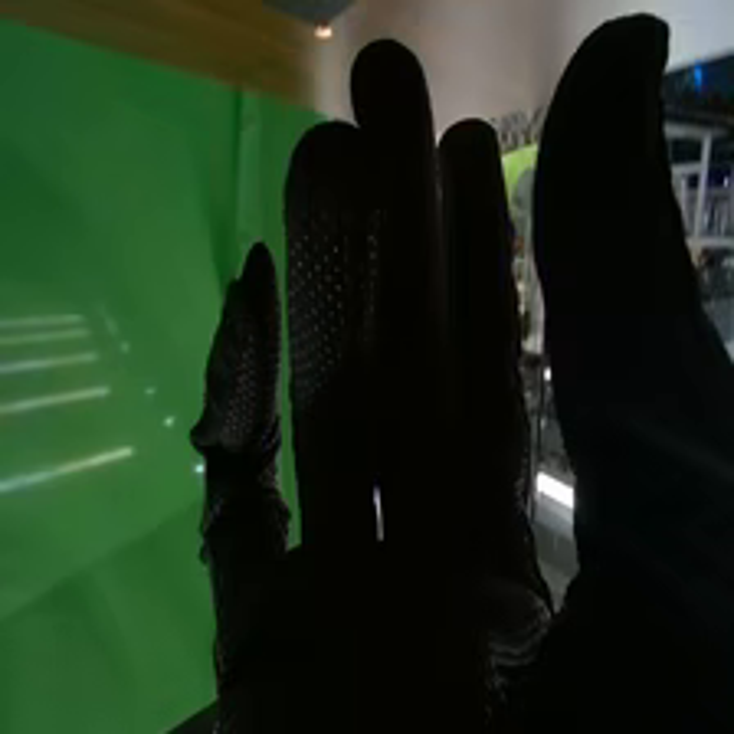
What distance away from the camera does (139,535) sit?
110.2 centimetres

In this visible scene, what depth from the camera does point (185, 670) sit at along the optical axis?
4.122ft

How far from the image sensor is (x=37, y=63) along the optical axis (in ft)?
2.86

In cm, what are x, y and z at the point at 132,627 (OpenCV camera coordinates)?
(-72.2, 45.0, 111.4)

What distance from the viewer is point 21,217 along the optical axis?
0.88 m

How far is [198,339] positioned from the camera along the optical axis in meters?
1.16

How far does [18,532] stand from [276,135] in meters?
0.95

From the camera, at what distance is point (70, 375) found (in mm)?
959

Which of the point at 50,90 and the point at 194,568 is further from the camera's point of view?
the point at 194,568

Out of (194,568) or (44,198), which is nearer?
(44,198)

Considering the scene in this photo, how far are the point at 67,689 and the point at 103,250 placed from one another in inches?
27.32

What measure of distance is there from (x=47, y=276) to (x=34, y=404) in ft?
0.60

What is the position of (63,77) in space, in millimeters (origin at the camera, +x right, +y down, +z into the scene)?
(-756, -398, 904)

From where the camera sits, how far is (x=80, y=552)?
100.5cm

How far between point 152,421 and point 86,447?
16.0cm

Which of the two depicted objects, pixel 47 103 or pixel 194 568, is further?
pixel 194 568

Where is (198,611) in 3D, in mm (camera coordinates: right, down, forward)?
(-594, 478, 1268)

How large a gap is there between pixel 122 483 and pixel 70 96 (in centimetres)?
58.7

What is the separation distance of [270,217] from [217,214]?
17.3 cm

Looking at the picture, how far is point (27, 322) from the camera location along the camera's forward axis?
0.90m

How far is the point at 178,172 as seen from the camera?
3.570 ft
